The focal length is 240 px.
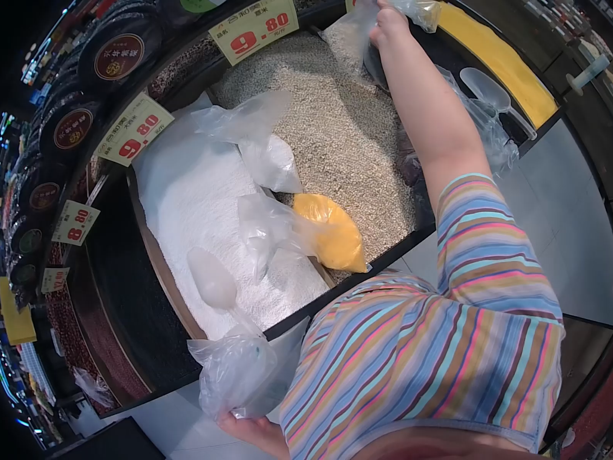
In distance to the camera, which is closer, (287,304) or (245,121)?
(245,121)

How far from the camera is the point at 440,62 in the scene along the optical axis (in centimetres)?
47.6

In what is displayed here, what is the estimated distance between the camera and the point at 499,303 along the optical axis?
127mm

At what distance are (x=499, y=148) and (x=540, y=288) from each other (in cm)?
28.4

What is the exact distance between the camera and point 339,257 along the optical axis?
1.567 feet

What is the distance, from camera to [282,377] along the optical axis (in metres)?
0.398

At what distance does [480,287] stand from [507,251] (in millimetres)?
42

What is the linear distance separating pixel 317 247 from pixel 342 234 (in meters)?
0.058

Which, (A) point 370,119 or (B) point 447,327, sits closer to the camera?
(B) point 447,327

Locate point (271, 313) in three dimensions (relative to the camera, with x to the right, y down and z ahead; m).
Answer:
(-0.087, 0.201, 0.545)

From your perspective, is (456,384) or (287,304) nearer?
(456,384)

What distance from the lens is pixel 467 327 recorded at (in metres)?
0.140

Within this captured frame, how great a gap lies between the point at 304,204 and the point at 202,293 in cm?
32.1

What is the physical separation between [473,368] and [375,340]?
11.9cm

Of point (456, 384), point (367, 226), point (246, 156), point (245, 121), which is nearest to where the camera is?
point (456, 384)

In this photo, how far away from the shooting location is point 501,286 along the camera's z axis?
5.26 inches

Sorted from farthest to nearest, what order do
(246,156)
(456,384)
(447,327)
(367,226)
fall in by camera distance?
(367,226) > (246,156) > (447,327) > (456,384)

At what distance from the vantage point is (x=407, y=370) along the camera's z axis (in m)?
0.161

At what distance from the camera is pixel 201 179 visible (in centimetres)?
55.7

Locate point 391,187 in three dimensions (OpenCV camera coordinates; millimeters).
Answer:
(179, -93, 478)

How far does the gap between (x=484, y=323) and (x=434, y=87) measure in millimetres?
282

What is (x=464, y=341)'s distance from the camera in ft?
0.447

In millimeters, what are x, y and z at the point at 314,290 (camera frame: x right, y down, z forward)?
(17, 141, 534)
